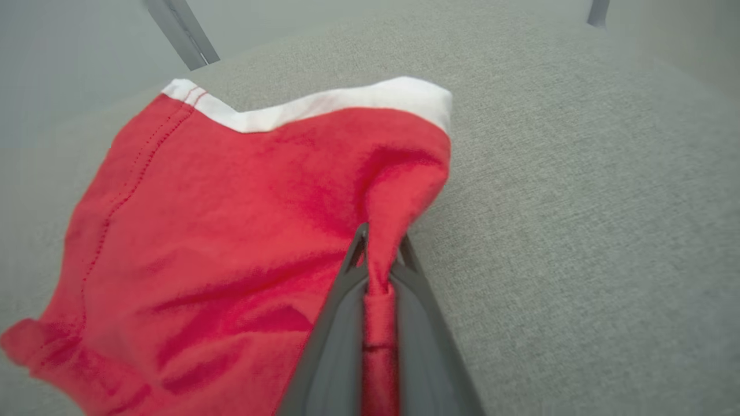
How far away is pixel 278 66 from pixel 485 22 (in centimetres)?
20.7

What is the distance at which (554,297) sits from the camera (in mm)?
122

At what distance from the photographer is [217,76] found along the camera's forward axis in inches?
11.92

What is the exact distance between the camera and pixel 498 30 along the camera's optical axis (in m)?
0.255

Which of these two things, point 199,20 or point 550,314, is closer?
point 550,314

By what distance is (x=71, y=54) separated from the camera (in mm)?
560

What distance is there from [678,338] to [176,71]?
0.856 meters

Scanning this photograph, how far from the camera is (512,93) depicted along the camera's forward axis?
0.195 meters

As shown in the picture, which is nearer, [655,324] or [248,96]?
[655,324]

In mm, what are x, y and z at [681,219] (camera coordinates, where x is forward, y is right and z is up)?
(128, 147, -6)

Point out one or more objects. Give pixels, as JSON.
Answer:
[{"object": "red garment", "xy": [232, 202]}]

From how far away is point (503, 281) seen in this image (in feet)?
0.426

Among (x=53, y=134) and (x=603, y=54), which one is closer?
(x=603, y=54)

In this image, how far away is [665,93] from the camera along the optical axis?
6.86 inches

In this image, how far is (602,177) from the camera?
147 millimetres

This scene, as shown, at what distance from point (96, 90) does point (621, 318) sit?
0.941 metres

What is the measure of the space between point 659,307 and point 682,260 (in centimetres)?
2.7

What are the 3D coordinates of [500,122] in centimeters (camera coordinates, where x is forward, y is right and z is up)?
(18.0, 8.3, 5.4)
